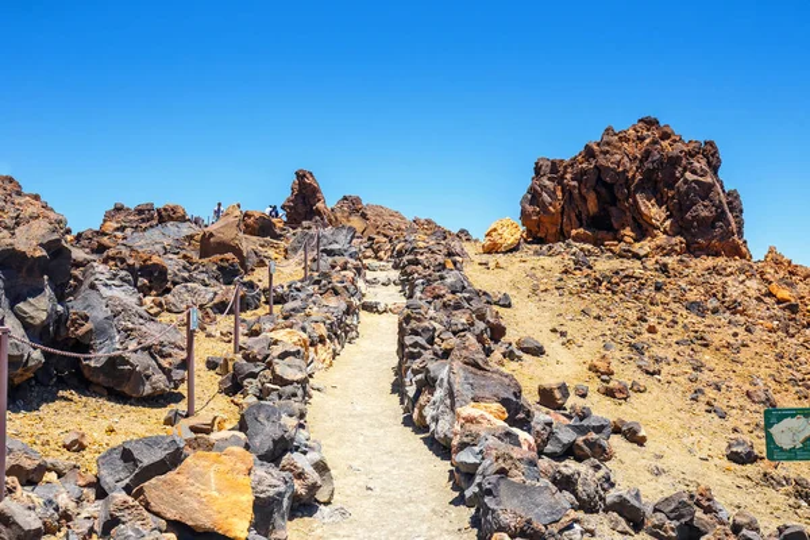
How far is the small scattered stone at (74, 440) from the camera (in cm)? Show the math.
Edge pixels: (62, 443), (87, 442)
Real size ≈ 30.4 cm
Size in pixels = √((87 - 62)² + (443 - 442)²) = 25 px
Focal length ≈ 650 px
Distance from the camera = focal length · real size / size in pixels = 650 · 30.4 / 25 = 790.4 cm
